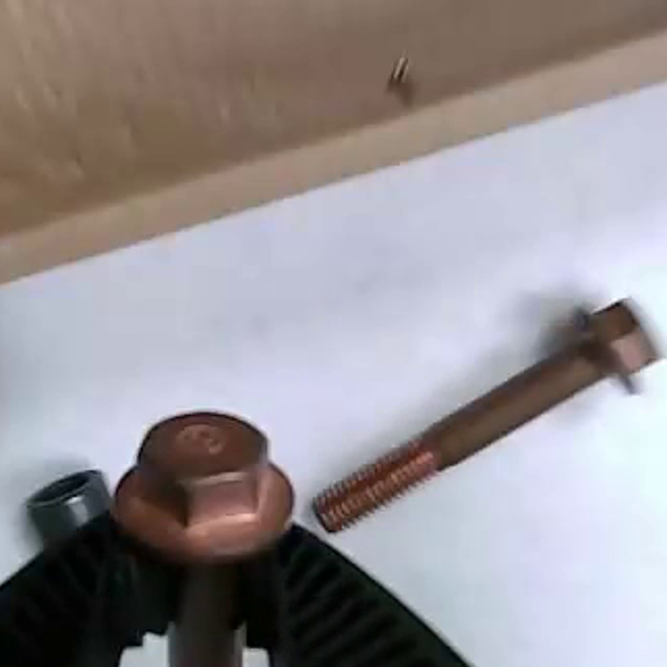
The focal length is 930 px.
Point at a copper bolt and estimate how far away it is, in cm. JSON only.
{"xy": [612, 346], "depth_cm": 19.4}
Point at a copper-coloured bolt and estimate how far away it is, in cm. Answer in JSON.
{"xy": [204, 496], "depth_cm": 11.8}
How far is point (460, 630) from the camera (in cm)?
22.4
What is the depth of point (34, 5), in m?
0.193
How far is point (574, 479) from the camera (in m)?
0.216
